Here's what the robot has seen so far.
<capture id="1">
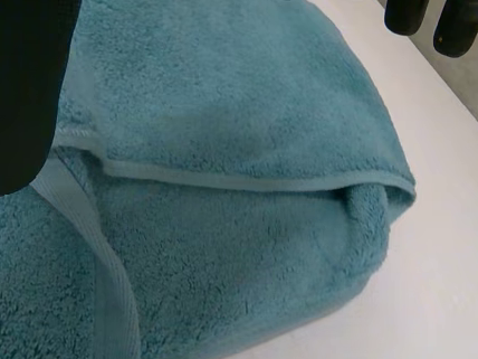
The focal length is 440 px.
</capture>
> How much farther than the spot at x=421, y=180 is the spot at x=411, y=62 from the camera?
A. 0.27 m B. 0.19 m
B. 0.19 m
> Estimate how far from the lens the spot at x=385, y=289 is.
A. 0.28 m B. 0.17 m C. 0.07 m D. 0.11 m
A. 0.28 m
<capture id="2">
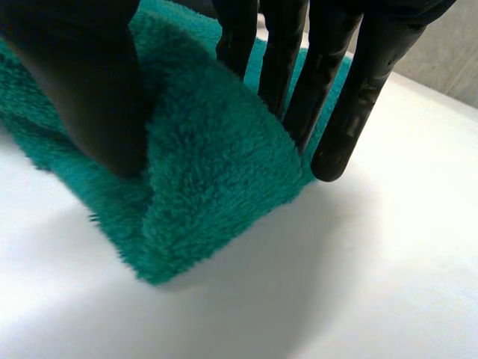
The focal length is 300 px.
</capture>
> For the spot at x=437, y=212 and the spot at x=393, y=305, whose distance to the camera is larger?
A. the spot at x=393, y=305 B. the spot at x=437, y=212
B. the spot at x=437, y=212
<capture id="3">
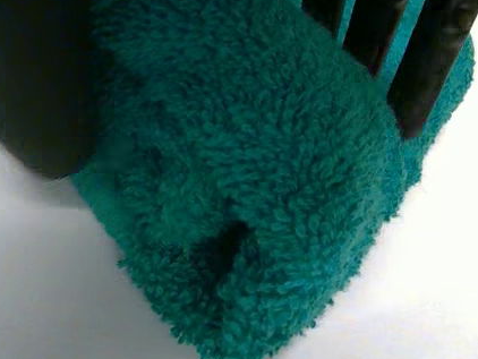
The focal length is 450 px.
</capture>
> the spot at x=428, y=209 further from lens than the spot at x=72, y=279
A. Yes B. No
A. Yes
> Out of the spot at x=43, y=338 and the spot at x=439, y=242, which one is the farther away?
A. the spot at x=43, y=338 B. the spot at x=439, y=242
B. the spot at x=439, y=242
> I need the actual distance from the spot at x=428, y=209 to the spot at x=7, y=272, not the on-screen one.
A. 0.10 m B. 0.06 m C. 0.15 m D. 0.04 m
C. 0.15 m
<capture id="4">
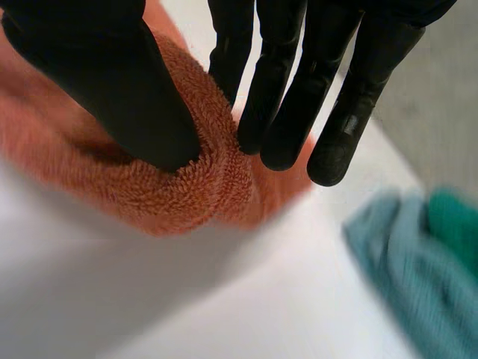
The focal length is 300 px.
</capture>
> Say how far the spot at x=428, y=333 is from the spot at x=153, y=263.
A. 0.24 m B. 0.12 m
A. 0.24 m
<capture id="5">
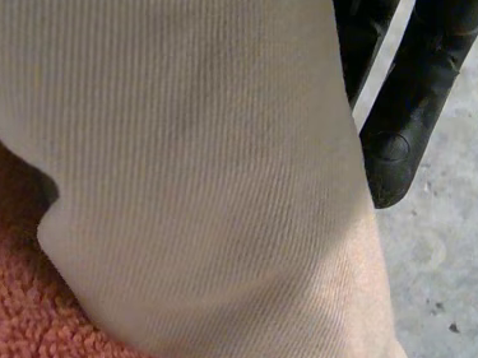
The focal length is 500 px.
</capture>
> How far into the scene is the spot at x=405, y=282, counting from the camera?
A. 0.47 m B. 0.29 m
A. 0.47 m
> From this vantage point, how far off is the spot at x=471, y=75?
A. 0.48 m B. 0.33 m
A. 0.48 m
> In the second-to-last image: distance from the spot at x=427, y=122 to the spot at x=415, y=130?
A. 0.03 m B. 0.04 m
A. 0.03 m
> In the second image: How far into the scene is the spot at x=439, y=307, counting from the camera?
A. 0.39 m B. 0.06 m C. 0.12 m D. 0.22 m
C. 0.12 m
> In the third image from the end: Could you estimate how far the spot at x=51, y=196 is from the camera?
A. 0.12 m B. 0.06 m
A. 0.12 m
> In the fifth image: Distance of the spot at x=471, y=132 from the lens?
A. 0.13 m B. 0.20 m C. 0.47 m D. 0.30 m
C. 0.47 m
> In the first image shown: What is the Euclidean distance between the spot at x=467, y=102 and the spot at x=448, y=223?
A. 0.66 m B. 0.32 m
B. 0.32 m
